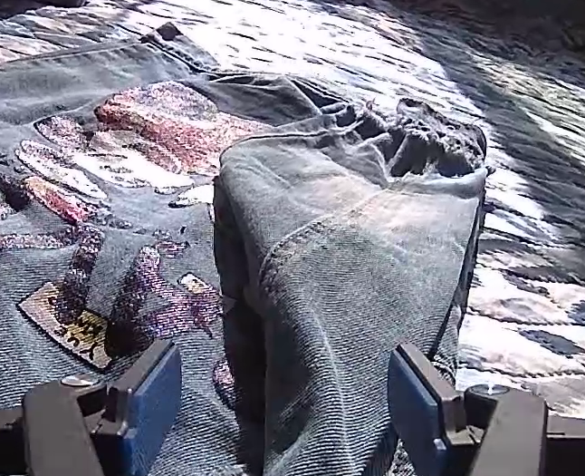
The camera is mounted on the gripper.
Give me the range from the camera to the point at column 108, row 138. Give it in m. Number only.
0.325
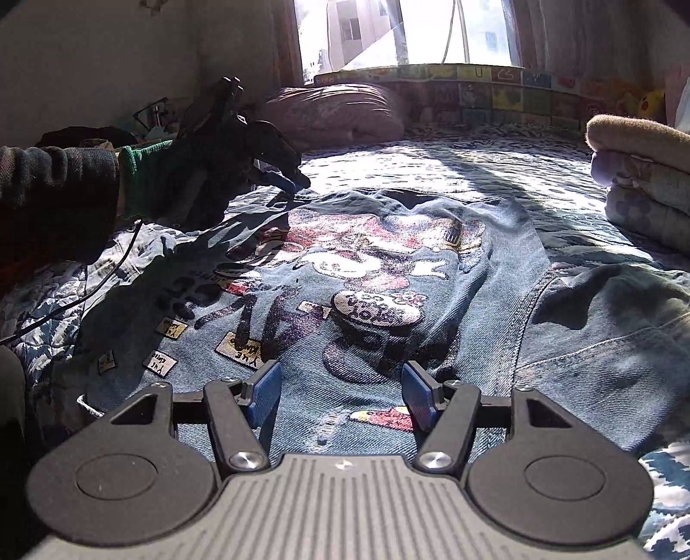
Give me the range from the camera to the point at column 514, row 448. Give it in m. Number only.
0.055
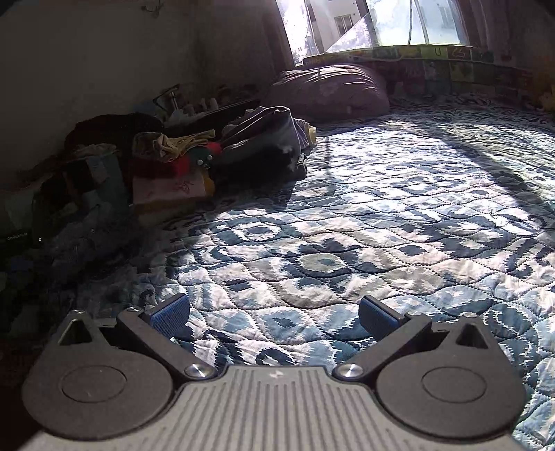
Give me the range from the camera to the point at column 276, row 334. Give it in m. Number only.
0.241
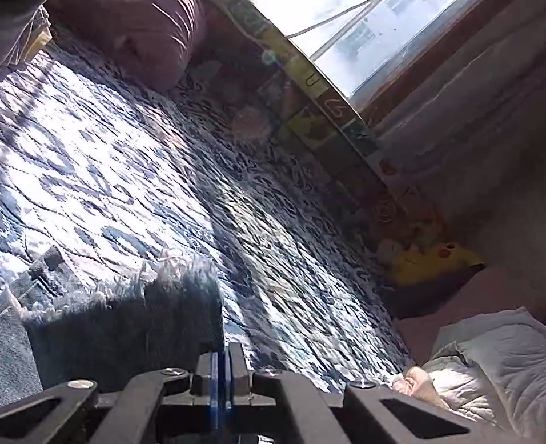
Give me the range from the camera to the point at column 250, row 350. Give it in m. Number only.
0.511
